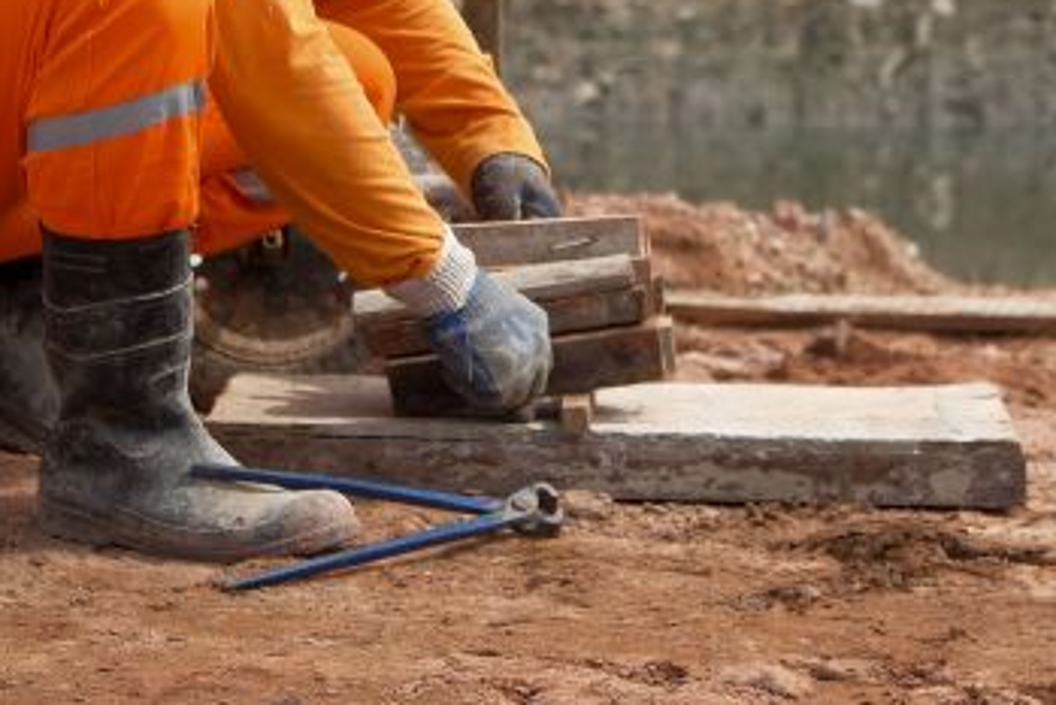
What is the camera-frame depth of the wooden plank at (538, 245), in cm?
519.1
